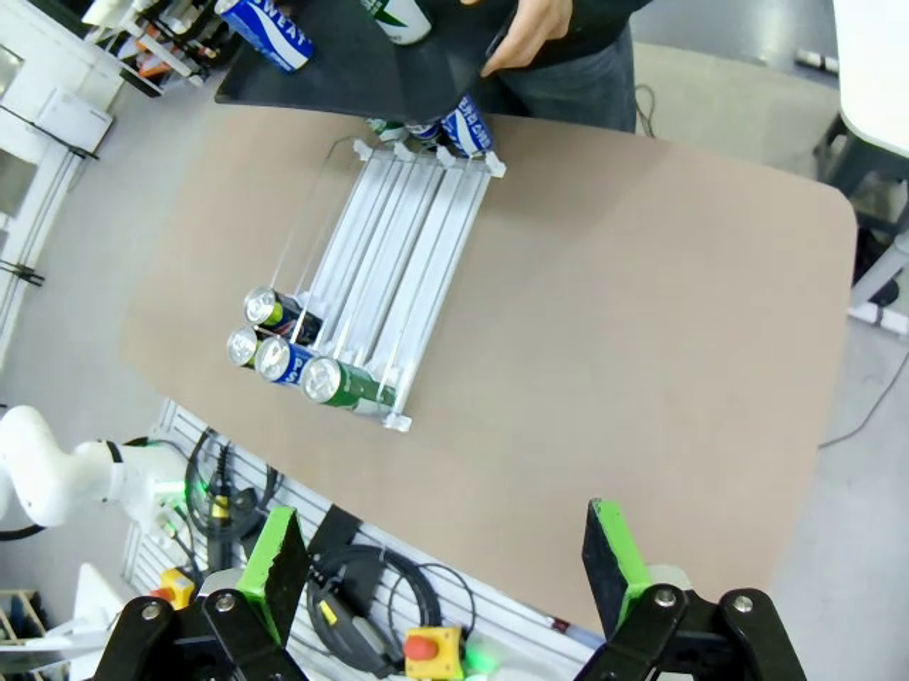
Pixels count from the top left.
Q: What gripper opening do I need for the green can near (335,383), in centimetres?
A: 4.5 cm.
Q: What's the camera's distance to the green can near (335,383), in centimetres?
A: 52.9 cm.
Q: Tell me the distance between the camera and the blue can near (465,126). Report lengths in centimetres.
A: 63.5 cm.
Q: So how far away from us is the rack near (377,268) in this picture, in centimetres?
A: 70.7 cm.
